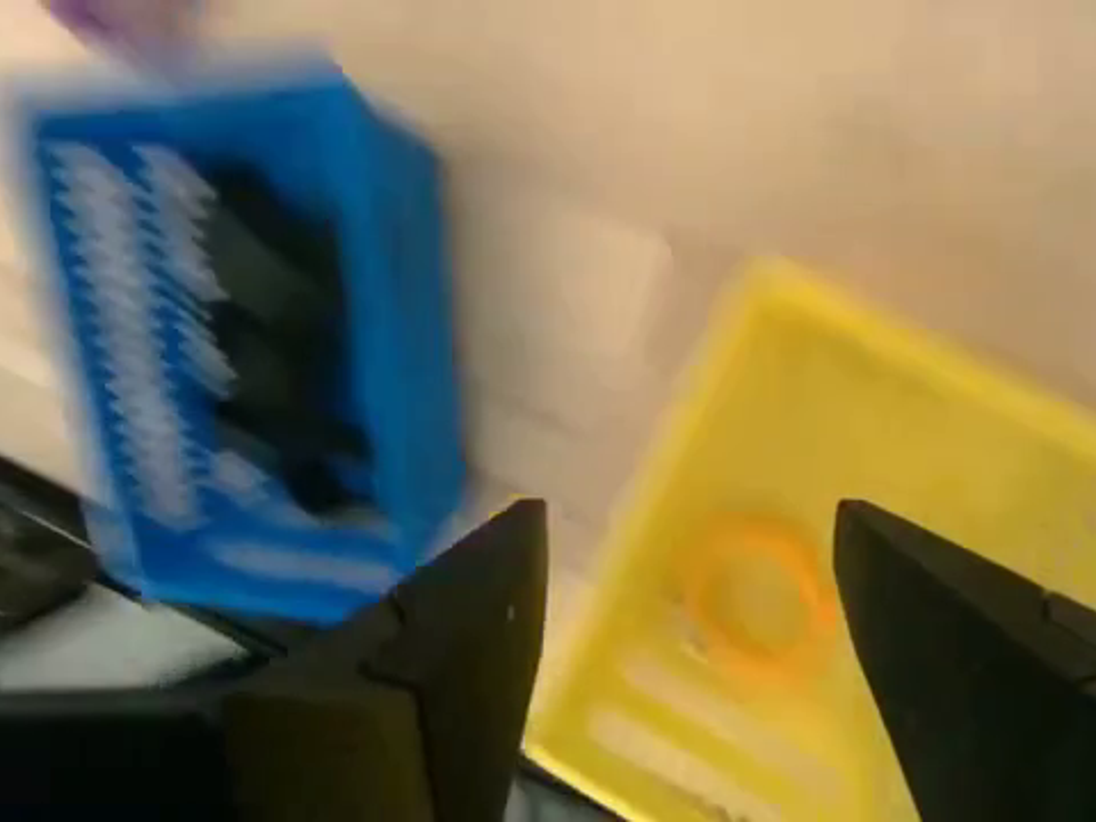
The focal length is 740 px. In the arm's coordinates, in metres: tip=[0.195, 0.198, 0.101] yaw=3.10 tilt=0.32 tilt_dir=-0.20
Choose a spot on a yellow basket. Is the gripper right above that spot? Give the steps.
Yellow basket: pixel (708, 727)
Going straight down, the gripper lands at: (793, 355)
Offset right in the image ≈ -0.019 m
Offset up in the image ≈ -0.134 m
Image right, in the arm's axes = (cos(yaw), sin(yaw)) = (cos(3.10), sin(3.10)) = (-0.999, 0.042)
Image up, in the arm's axes = (-sin(yaw), cos(yaw)) = (-0.042, -0.999)
Move = offset right * image right + offset up * image up = -0.019 * (-0.999, 0.042) + (-0.134) * (-0.042, -0.999) = (0.025, 0.133) m
New position = tip + move = (0.195, 0.198) + (0.025, 0.133) = (0.220, 0.331) m
Length of the move = sqrt(0.025^2 + 0.133^2) = 0.135 m
Lined up (within 0.02 m)? 0.135 >= 0.02, so no
